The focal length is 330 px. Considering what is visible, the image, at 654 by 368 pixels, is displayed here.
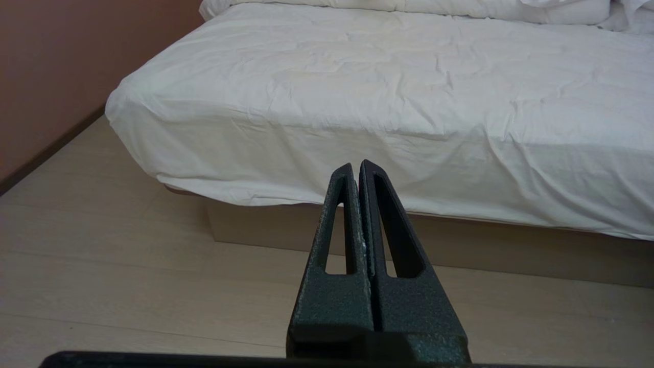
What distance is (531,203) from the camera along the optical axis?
0.790m

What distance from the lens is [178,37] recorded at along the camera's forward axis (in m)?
2.328

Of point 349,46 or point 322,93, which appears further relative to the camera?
point 349,46

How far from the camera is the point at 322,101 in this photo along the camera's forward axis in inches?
30.36

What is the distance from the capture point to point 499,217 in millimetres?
832

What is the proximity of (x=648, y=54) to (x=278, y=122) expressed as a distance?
1327 mm

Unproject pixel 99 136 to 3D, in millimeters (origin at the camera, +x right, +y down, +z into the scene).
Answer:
(-1060, -252, 1566)

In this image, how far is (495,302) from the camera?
3.359 ft

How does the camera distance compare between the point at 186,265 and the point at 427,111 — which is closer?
the point at 427,111

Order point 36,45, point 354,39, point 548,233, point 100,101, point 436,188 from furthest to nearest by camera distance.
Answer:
1. point 100,101
2. point 36,45
3. point 354,39
4. point 548,233
5. point 436,188

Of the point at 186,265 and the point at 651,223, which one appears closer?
the point at 651,223

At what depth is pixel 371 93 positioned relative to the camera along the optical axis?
79.4cm

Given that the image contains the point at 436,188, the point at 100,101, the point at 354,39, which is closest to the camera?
the point at 436,188

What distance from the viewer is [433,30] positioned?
1.252 metres

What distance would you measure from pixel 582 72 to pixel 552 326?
76.2cm

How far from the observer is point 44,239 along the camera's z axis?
112.9 centimetres

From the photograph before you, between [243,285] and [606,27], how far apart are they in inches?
69.97

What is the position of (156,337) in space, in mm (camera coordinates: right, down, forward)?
(-456, 400, 904)

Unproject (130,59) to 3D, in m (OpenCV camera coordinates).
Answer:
(-1.126, -0.756, 1.924)

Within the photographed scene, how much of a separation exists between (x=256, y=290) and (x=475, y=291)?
27.05 inches

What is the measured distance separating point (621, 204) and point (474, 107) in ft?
1.334

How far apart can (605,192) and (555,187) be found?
0.111 meters

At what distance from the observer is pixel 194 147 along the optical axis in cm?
83.8
